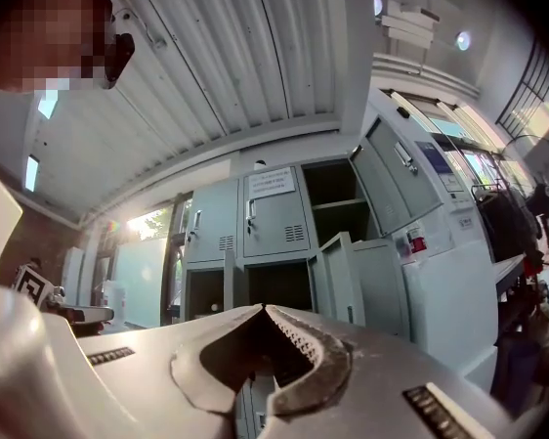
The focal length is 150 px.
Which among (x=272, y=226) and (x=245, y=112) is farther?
(x=245, y=112)

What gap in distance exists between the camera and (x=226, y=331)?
0.188 ft

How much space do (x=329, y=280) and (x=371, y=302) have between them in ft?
0.754

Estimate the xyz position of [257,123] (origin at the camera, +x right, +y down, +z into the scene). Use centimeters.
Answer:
(-17.9, -108.4, 152.3)

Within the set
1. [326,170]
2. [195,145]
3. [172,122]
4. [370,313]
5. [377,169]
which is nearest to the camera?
[370,313]

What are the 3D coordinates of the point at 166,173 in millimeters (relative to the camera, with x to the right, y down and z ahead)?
(-1419, -641, 1659)

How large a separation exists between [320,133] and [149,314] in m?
2.975

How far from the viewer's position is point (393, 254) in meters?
0.458

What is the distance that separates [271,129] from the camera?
4.804 feet

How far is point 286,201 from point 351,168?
412 millimetres

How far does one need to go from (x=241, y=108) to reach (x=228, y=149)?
1.517 feet

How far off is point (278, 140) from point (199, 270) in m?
1.515

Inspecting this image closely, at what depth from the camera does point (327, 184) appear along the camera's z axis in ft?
2.725

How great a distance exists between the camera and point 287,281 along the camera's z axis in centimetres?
86.2

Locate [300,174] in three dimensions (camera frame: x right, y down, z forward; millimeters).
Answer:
(123, -213, 690)

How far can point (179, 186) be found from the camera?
1779 mm

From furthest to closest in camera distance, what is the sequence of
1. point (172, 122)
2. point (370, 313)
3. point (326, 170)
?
point (172, 122) → point (326, 170) → point (370, 313)

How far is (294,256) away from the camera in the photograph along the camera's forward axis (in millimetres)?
530

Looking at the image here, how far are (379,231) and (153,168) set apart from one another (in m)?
2.583

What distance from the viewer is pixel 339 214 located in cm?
71.6

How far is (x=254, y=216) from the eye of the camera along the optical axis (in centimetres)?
63.8

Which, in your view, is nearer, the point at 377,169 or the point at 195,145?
the point at 377,169

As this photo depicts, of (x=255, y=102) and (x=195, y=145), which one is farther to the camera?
(x=195, y=145)
